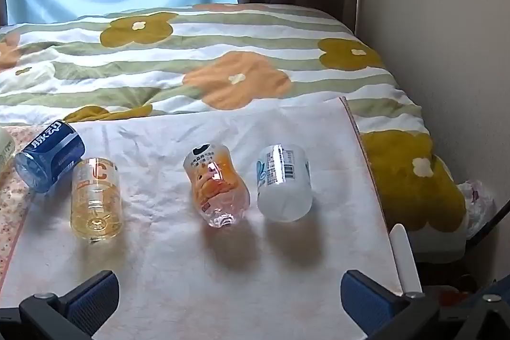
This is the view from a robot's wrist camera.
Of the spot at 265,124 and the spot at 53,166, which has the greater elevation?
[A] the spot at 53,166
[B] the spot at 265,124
A
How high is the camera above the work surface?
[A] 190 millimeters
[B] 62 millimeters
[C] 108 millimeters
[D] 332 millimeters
D
